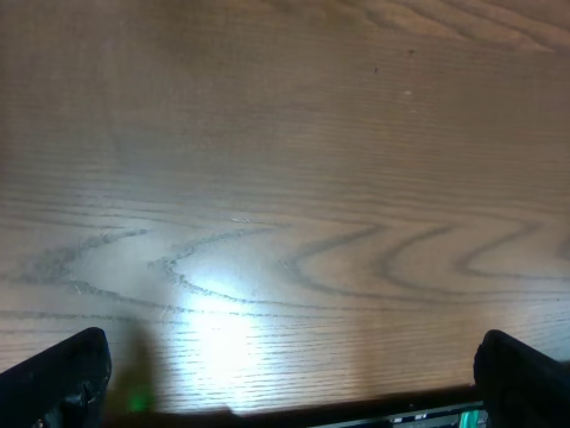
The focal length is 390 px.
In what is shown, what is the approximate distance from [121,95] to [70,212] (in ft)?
0.34

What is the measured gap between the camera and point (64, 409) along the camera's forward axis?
0.08m

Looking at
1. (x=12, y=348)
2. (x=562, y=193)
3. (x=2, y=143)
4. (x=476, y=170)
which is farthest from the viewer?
(x=562, y=193)

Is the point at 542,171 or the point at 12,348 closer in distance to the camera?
the point at 12,348

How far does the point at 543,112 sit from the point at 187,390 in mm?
460

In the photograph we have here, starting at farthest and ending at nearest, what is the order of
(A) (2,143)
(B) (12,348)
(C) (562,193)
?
(C) (562,193) → (B) (12,348) → (A) (2,143)

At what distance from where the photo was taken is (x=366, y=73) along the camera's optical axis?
34.4 cm

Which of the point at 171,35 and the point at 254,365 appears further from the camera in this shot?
the point at 254,365

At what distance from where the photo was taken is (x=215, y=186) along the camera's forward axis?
0.34 metres

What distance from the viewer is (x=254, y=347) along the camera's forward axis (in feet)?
1.26

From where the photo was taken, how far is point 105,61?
0.970 ft

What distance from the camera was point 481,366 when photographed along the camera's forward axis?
0.301 feet

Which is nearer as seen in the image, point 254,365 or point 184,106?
point 184,106

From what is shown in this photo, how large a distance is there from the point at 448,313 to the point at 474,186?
0.473 ft

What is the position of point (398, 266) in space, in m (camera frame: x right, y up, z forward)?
(0.118, -0.055, 0.399)

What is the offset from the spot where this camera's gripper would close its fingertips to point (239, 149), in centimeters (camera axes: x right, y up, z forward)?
(-4.0, 9.0, 23.9)

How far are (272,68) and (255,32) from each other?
0.03m

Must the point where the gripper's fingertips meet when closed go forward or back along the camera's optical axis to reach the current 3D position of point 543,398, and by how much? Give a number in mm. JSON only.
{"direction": "back", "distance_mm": 26}

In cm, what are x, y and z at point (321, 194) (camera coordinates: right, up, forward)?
(3.4, 1.8, 36.1)

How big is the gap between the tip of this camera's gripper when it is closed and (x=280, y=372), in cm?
32.8

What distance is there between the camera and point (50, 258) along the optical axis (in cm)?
32.0

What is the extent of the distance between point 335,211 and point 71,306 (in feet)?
0.82

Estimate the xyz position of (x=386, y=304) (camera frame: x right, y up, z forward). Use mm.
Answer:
(108, -96, 407)

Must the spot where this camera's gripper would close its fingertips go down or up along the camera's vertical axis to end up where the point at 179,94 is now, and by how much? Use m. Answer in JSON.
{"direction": "up", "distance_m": 0.131}

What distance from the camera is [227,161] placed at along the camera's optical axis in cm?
33.4

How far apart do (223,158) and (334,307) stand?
7.30 inches

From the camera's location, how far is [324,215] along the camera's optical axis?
14.45 inches
